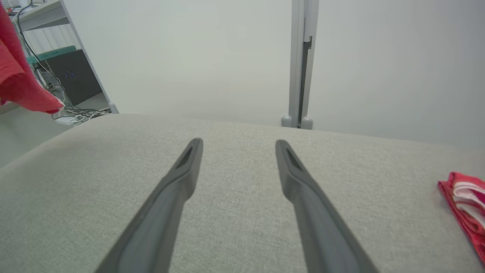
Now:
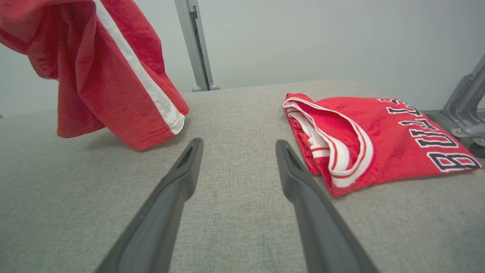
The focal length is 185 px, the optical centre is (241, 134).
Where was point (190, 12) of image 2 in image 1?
[304, 42]
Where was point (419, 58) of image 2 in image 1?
out of view
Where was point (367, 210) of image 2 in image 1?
out of view
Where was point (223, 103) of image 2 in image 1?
[346, 158]
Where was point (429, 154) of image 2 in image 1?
out of view
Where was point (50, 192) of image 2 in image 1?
hidden
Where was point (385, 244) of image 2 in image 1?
out of view
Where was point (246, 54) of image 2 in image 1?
[356, 92]
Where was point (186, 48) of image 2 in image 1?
[289, 77]
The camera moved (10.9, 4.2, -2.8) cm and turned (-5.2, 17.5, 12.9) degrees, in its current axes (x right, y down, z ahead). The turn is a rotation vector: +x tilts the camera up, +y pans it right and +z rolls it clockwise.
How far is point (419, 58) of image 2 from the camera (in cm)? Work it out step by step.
Same point in image 1: out of view, so can't triangulate
Depth ≈ 63.0 cm
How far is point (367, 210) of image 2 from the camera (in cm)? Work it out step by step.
Same point in image 1: out of view, so can't triangulate
Depth ≈ 18.2 cm
